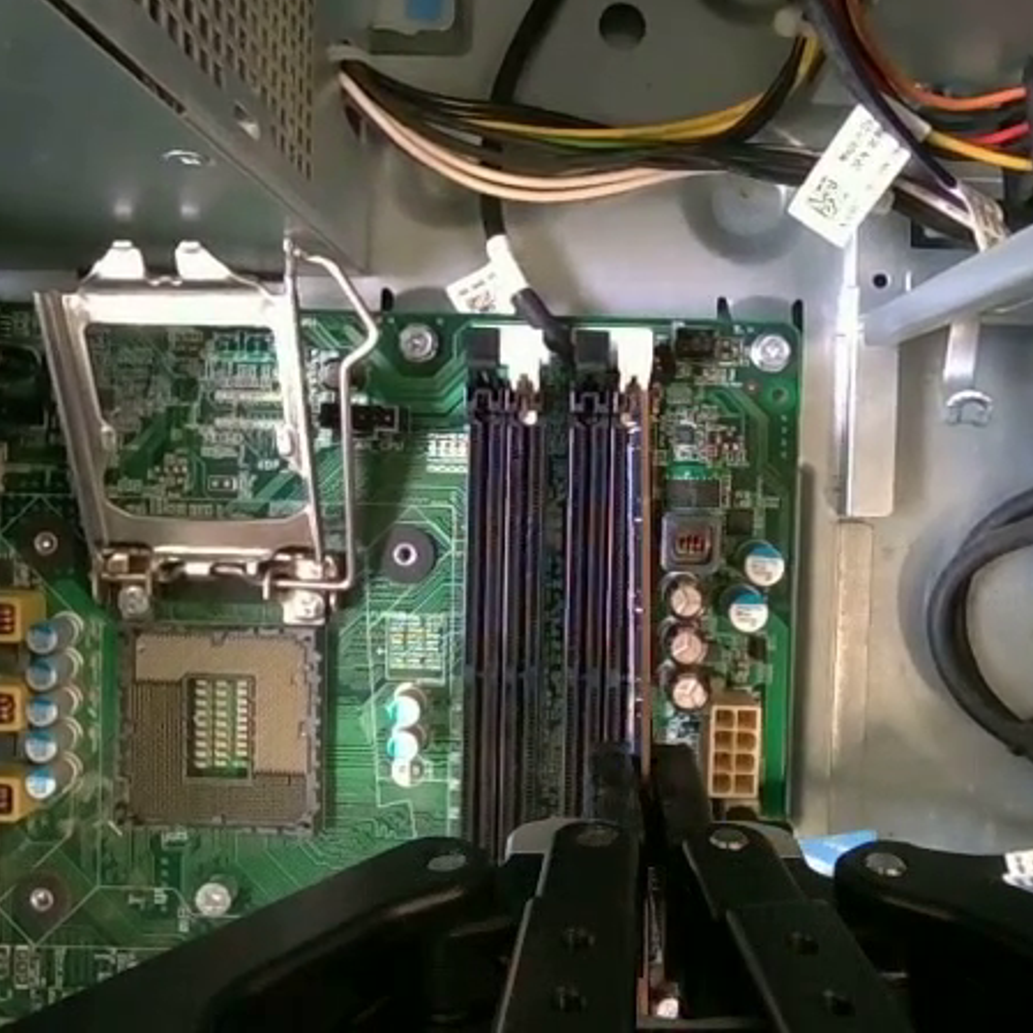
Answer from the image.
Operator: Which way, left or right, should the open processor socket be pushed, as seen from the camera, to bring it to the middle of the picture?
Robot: right
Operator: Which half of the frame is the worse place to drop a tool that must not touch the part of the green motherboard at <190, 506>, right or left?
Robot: left
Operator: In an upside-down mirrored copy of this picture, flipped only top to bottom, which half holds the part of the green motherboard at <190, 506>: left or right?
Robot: left
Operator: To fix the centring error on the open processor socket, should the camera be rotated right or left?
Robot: left
